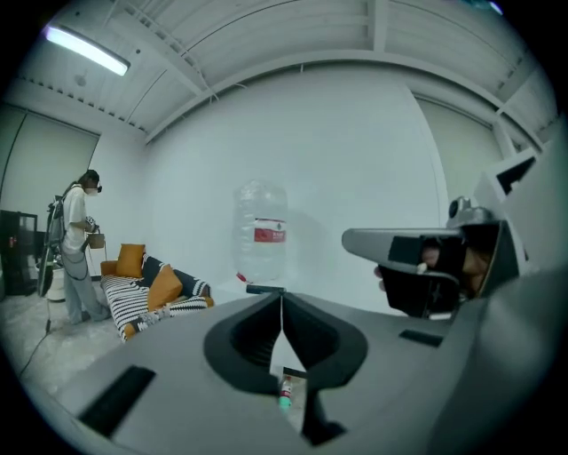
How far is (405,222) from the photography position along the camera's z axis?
608mm

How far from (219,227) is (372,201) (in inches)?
41.26

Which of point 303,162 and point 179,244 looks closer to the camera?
point 303,162

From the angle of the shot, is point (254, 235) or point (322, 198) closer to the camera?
point (254, 235)

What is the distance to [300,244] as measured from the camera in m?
0.774

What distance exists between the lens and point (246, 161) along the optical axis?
0.954 m

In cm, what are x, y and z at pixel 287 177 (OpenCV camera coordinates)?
(2.0, -33.1, 84.0)

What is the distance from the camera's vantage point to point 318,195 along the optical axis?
770 millimetres

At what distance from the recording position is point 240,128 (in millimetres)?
1016

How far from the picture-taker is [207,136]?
1155 mm

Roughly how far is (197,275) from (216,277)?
24.2 cm

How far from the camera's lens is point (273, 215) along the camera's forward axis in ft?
1.918

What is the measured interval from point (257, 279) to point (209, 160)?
1.161 m

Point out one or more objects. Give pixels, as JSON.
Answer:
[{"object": "little green-capped bottle", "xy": [286, 393]}]

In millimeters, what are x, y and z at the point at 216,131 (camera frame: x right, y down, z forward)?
(-681, -980, 1112)

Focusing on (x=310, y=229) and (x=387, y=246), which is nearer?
(x=387, y=246)

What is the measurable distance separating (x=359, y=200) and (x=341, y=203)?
109 mm

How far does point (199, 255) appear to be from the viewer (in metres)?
1.021
